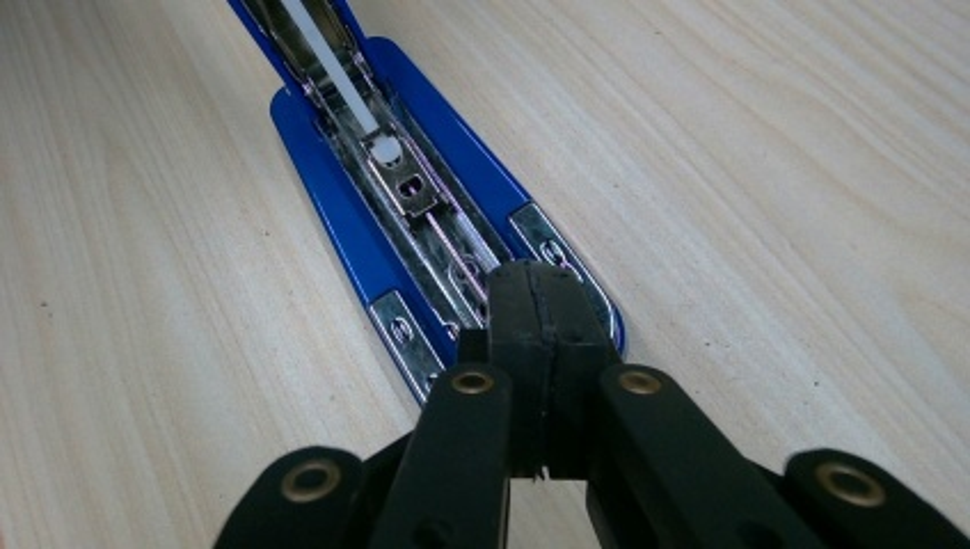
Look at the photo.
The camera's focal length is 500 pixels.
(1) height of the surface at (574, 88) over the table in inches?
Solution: 0.0 inches
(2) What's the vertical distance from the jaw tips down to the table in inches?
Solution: 1.2 inches
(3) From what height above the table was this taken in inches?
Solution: 5.4 inches
